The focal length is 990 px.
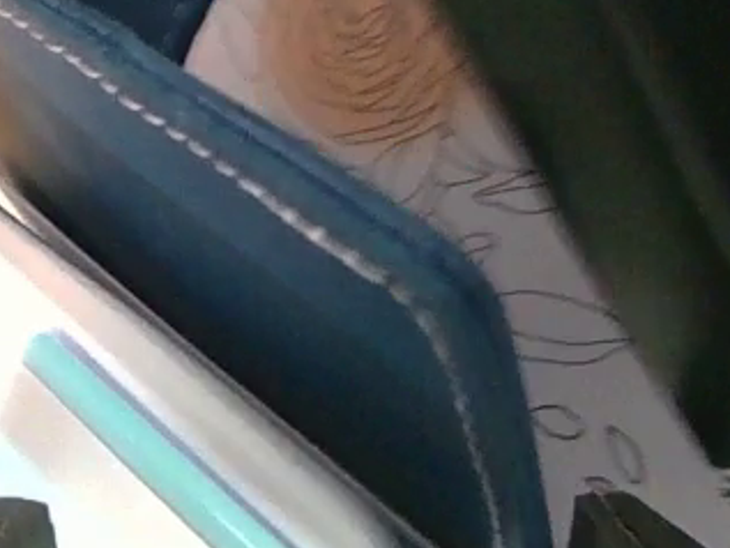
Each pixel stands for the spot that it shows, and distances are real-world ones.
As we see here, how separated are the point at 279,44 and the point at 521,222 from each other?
4.6cm

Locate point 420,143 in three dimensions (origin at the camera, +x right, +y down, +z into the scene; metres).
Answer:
(0.007, -0.017, 0.129)

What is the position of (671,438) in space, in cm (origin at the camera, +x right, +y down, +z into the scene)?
(3.3, 1.8, 11.2)

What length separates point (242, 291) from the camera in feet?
0.300

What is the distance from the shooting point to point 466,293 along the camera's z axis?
0.075m

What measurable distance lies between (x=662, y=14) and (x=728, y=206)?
0.043ft

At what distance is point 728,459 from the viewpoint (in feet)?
0.256

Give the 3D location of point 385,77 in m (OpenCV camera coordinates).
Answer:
(0.003, -0.026, 0.131)

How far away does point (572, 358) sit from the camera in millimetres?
118

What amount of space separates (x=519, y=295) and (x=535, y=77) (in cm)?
7.2

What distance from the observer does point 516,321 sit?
121mm

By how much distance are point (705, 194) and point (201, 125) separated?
1.63 inches

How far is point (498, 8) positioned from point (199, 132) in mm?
38

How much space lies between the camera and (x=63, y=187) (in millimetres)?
107

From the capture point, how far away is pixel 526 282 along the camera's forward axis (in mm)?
121

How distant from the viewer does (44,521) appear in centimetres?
9.5

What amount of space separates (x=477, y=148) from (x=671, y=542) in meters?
0.057

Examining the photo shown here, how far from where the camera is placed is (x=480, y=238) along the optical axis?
124 millimetres
